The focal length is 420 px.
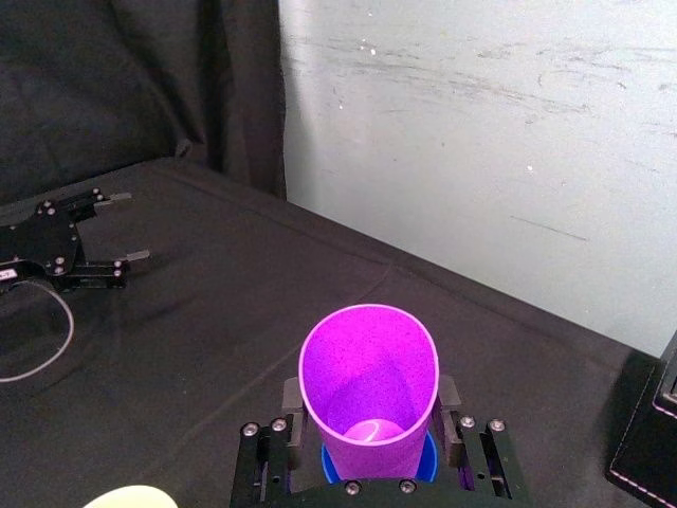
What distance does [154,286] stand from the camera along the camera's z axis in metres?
0.494

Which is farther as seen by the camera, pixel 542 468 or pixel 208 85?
pixel 208 85

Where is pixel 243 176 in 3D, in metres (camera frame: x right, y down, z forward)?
(-0.213, -0.182, 0.898)

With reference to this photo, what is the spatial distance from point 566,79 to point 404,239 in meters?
0.434

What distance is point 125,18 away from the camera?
681mm

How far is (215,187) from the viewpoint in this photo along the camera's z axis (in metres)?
0.716

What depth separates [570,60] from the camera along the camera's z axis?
0.547 m

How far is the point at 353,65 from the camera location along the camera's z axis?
0.800 metres

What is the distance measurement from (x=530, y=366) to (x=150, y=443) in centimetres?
33.1

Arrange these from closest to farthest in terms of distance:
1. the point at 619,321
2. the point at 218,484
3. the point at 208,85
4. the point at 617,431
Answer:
1. the point at 218,484
2. the point at 617,431
3. the point at 619,321
4. the point at 208,85

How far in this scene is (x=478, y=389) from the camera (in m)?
0.360

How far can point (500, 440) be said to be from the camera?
0.146 m

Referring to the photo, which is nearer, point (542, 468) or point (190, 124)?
point (542, 468)

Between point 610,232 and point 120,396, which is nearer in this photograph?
point 120,396

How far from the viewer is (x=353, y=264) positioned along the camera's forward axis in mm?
519

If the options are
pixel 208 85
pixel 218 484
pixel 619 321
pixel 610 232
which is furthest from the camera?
pixel 208 85

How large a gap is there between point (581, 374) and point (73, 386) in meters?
0.457

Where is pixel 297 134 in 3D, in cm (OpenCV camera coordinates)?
(-10.8, -30.3, 100.2)

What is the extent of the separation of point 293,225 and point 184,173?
30.4cm

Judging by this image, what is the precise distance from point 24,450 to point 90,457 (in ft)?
0.181

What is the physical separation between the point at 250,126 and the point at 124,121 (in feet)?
0.763

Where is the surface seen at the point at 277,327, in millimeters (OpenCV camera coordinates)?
(-67, 69, 430)

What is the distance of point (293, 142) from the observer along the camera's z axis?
40.32 inches
